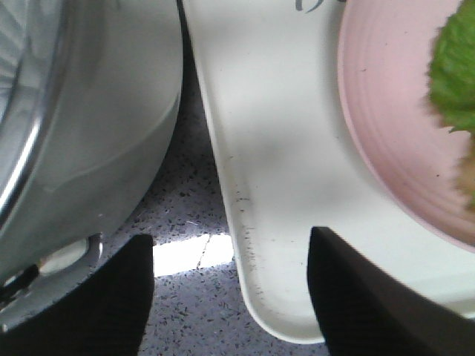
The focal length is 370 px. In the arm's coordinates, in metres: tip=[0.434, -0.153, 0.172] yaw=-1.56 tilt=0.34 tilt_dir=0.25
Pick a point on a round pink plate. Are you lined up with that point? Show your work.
Round pink plate: pixel (413, 153)
Where the gripper would land: (238, 208)
Offset right in the image: about 0.097 m
Offset up in the image: about 0.031 m
Image right, in the arm's axes = (cos(yaw), sin(yaw)) = (cos(-1.56), sin(-1.56)) = (0.011, -1.000)
Image up, in the arm's axes = (-sin(yaw), cos(yaw)) = (1.000, 0.011)
Move = offset right * image right + offset up * image up = 0.097 * (0.011, -1.000) + 0.031 * (1.000, 0.011) = (0.032, -0.097) m
Target = tip + move = (0.434, -0.153) + (0.032, -0.097) = (0.466, -0.250) m
Distance to move = sqrt(0.032^2 + (-0.097)^2) = 0.102 m
Lined up (within 0.02 m)? 0.102 >= 0.02, so no
